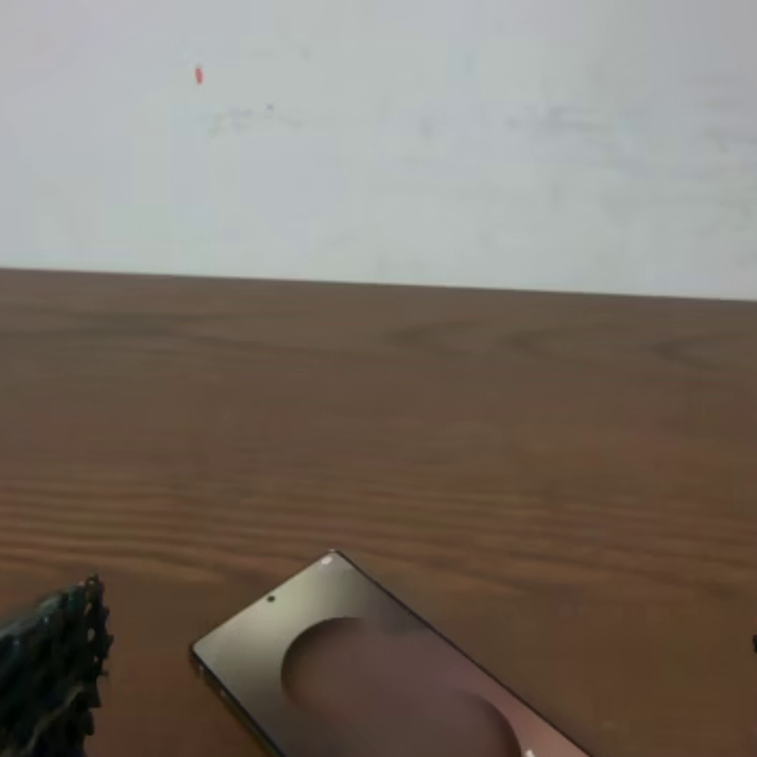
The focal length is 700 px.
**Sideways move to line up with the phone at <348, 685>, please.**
I'd say 3.9 centimeters to the left.

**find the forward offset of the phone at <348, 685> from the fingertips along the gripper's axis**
Still 11.8 centimeters.

